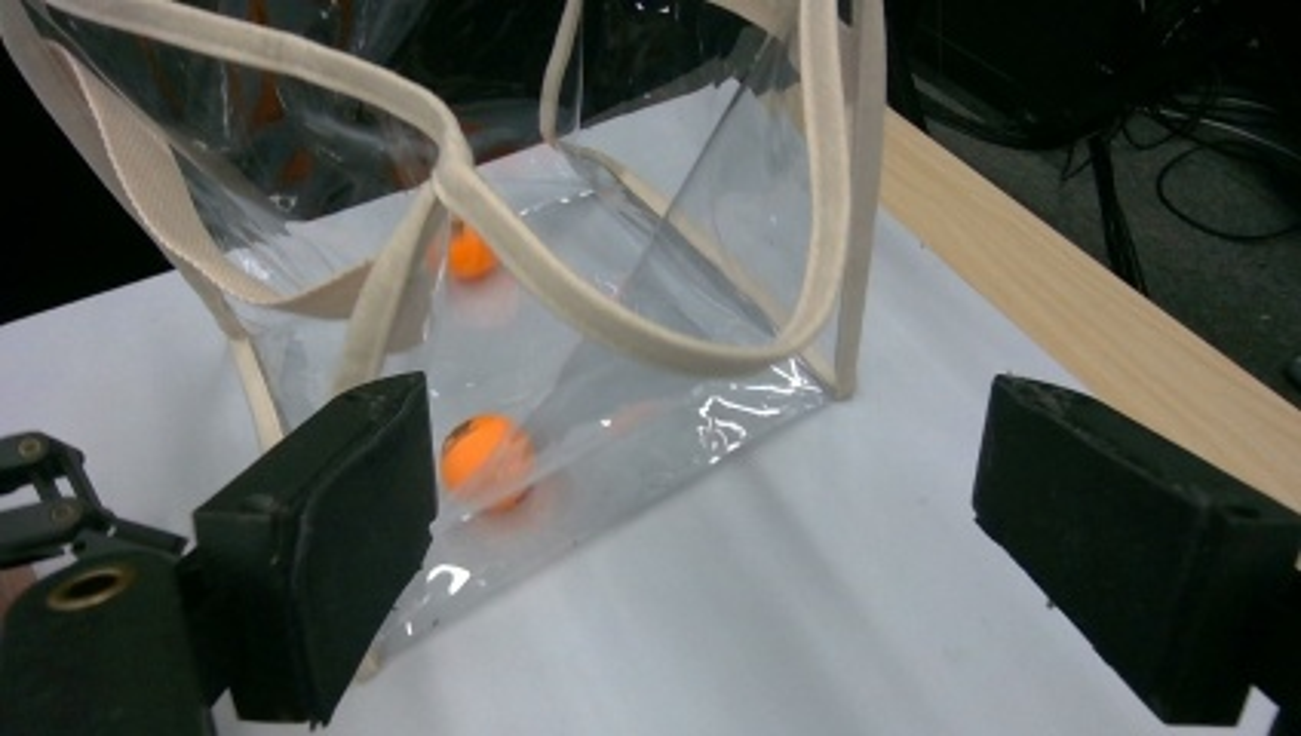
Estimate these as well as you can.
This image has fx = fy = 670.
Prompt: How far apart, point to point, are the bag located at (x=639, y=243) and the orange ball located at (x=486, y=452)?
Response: 173 mm

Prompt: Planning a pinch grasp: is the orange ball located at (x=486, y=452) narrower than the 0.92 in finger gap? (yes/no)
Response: No

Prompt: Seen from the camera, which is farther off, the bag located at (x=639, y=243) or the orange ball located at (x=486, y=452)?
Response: The bag

